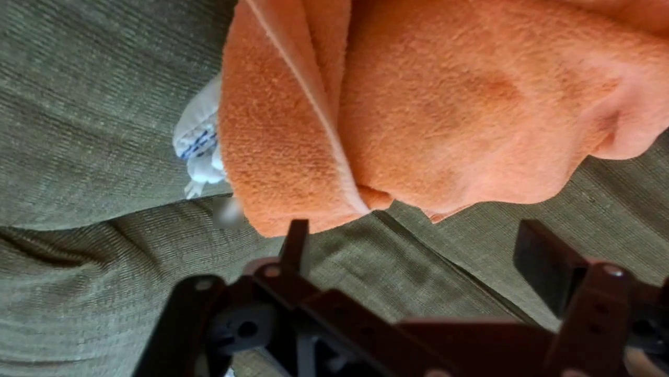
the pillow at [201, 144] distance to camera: 19.3 cm
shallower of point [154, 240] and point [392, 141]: point [392, 141]
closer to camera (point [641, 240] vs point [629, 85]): point [629, 85]
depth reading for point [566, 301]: 12.7 cm
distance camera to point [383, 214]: 68.0 cm
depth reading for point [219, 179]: 20.4 cm
